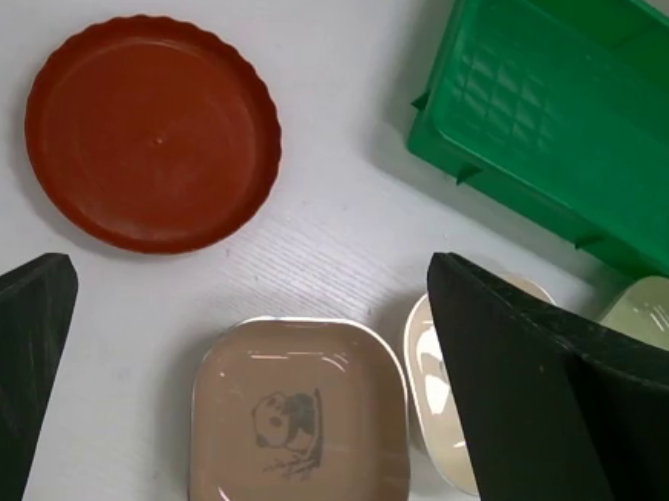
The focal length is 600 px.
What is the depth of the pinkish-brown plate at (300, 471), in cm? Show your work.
True span ≈ 13.7 cm
Edge pixels: (193, 438), (406, 438)
Apparent span = 406 − 193 = 213 px
Depth = focal length × true span ÷ apparent span = 600 × 13.7 ÷ 213 = 38.6 cm
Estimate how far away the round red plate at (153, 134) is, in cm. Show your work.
True span ≈ 17.2 cm
Edge pixels: (26, 134), (279, 134)
Apparent span = 279 − 26 = 253 px
Depth = focal length × true span ÷ apparent span = 600 × 17.2 ÷ 253 = 40.8 cm
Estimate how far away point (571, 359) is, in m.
0.08
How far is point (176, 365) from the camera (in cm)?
38.3
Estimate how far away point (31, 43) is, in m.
0.41
